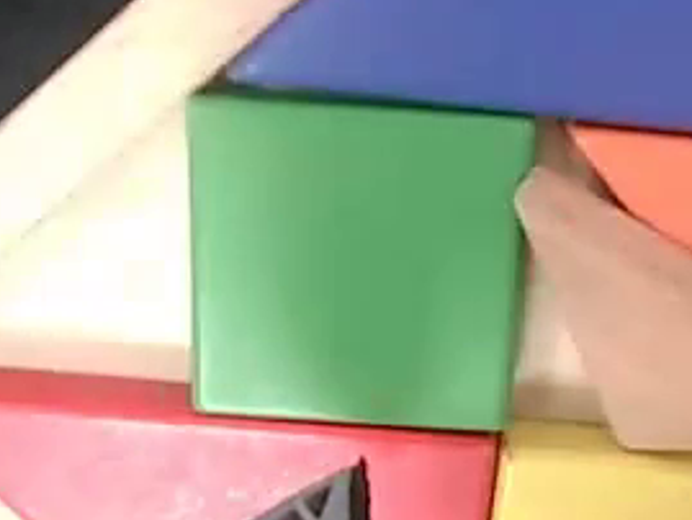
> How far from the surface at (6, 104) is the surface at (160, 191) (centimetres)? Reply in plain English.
The distance is about 1.7 centimetres.
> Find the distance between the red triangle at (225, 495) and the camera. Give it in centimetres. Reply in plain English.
About 13.3 centimetres.
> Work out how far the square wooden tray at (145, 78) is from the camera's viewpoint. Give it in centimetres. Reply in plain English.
The square wooden tray at (145, 78) sits about 11.6 centimetres away.
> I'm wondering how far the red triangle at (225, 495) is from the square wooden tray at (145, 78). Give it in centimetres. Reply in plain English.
Estimated: 4.8 centimetres.
